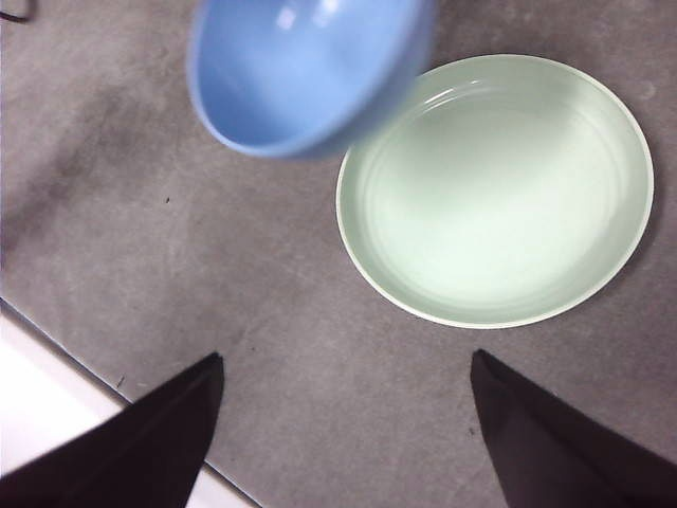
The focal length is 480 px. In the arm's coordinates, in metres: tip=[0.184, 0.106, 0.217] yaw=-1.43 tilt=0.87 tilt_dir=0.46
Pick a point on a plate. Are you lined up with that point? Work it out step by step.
Plate: pixel (497, 191)
Spot straight below the gripper: (456, 431)
Gap right in the picture ≈ 0.043 m
Gap up in the picture ≈ 0.156 m
Picture right, in the arm's axes = (cos(yaw), sin(yaw)) = (cos(-1.43), sin(-1.43)) = (0.140, -0.990)
Picture up, in the arm's axes = (-sin(yaw), cos(yaw)) = (0.990, 0.140)
Move = gap right × picture right + gap up × picture up = 0.043 × (0.140, -0.990) + 0.156 × (0.990, 0.140) = (0.160, -0.021) m
Goal = tip + move = (0.184, 0.106) + (0.160, -0.021) = (0.344, 0.085) m
Distance to move = √(0.160² + (-0.021)²) = 0.161 m
Lined up (within 0.02 m)? 0.161 ≥ 0.02, so no
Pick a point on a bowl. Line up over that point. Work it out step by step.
Bowl: pixel (302, 69)
Spot straight below the gripper: (456, 431)
Gap right in the picture ≈ -0.071 m
Gap up in the picture ≈ 0.225 m
Picture right, in the arm's axes = (cos(yaw), sin(yaw)) = (cos(-1.43), sin(-1.43)) = (0.140, -0.990)
Picture up, in the arm's axes = (-sin(yaw), cos(yaw)) = (0.990, 0.140)
Move = gap right × picture right + gap up × picture up = -0.071 × (0.140, -0.990) + 0.225 × (0.990, 0.140) = (0.213, 0.102) m
Goal = tip + move = (0.184, 0.106) + (0.213, 0.102) = (0.397, 0.208) m
Distance to move = √(0.213² + 0.102²) = 0.236 m
Lined up before moving (within 0.02 m)? 0.236 ≥ 0.02, so no
